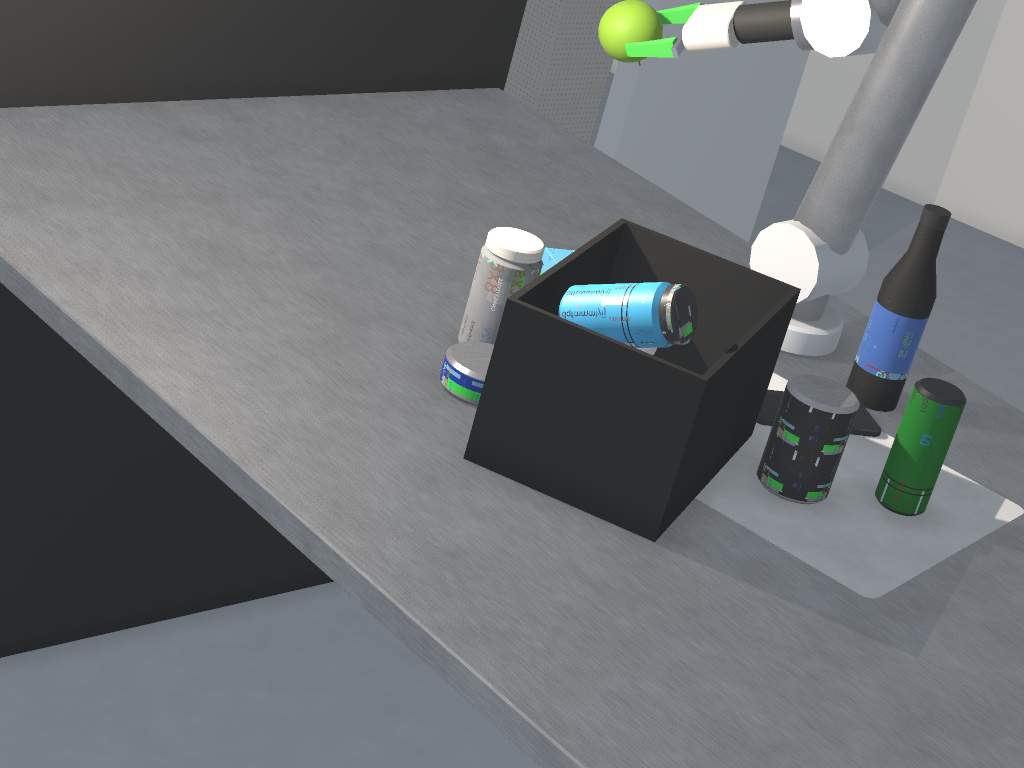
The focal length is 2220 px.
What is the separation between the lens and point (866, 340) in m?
2.423

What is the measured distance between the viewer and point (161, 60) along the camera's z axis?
2.707m

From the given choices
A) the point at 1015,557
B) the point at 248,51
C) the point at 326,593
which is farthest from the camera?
the point at 326,593

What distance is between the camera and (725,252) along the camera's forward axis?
2.759 metres

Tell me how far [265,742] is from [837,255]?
3.514 ft

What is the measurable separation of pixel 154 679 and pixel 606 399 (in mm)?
1266

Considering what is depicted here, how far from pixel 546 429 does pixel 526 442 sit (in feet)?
0.084

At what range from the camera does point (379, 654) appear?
3.262m

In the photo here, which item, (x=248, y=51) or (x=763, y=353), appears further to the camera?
(x=248, y=51)

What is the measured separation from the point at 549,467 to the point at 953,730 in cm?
44.1

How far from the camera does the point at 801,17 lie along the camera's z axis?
8.208ft

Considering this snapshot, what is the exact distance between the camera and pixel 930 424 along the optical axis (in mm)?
2171

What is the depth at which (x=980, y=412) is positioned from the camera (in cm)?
250.6

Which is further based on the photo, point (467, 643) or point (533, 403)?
point (533, 403)

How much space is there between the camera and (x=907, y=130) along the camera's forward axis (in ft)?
7.935

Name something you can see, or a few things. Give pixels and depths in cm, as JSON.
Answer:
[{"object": "bottle", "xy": [899, 317], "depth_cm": 238.9}, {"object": "can", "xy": [807, 439], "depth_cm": 215.0}]

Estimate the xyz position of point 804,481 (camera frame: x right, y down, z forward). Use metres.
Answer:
(0.286, 0.095, 2.169)

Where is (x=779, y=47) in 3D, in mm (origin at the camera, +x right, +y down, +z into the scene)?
(555, -698, 4598)
